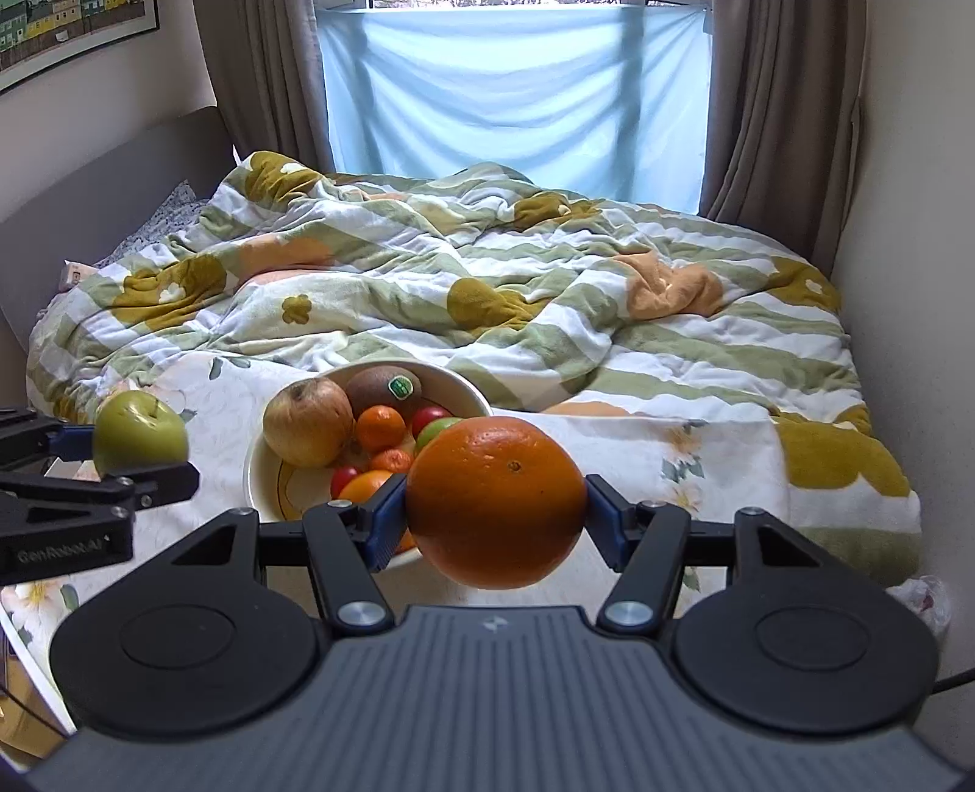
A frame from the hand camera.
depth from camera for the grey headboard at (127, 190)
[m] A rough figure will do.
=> approximately 0.99 m
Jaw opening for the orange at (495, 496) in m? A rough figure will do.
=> approximately 0.05 m
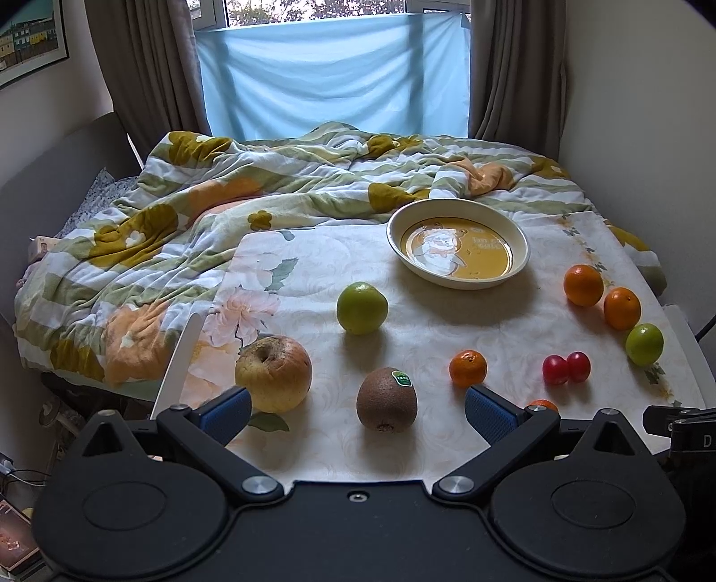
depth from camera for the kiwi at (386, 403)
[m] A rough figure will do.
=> approximately 0.26 m
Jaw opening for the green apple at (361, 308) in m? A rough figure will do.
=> approximately 0.05 m
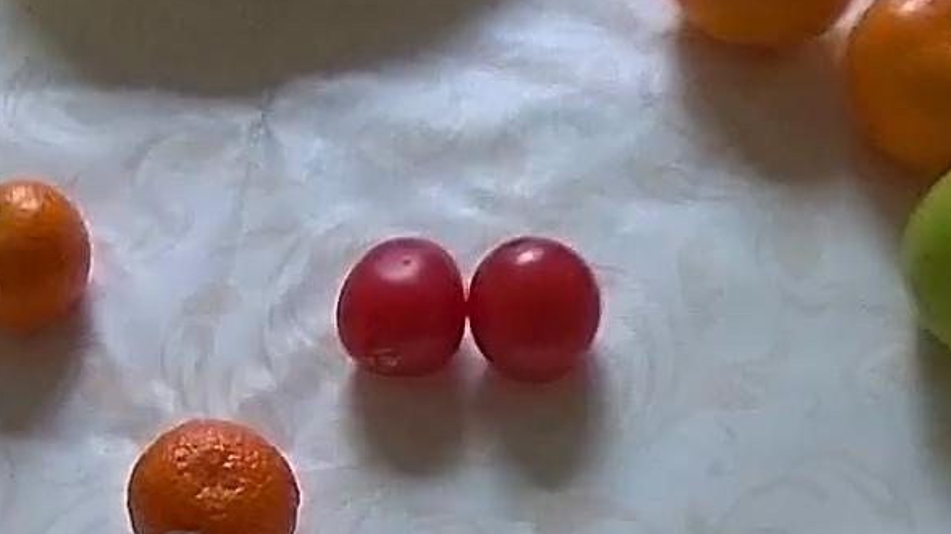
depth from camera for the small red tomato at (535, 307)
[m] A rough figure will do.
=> approximately 0.26 m
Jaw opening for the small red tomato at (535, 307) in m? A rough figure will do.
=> approximately 0.03 m
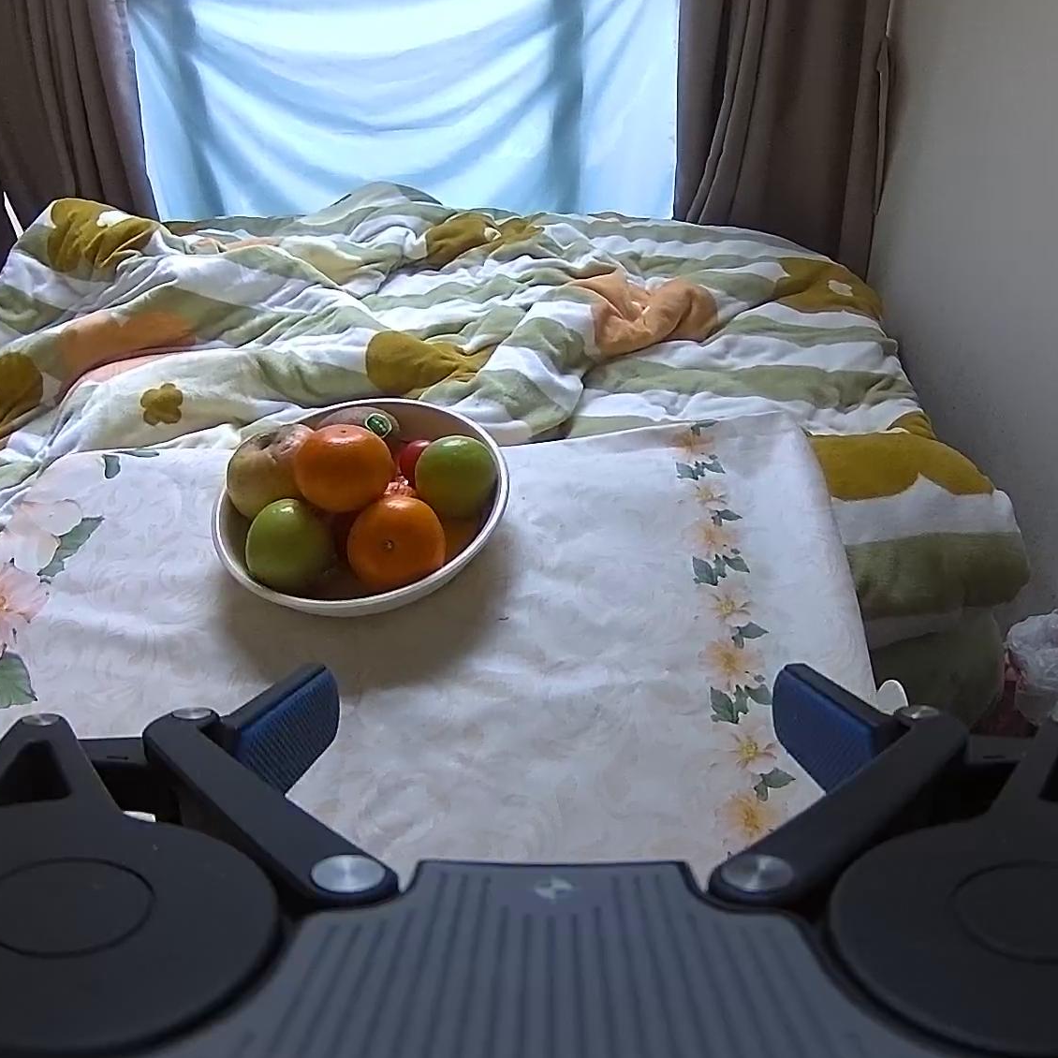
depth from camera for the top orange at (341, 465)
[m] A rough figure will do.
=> approximately 0.39 m
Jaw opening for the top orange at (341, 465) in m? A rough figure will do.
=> approximately 0.06 m
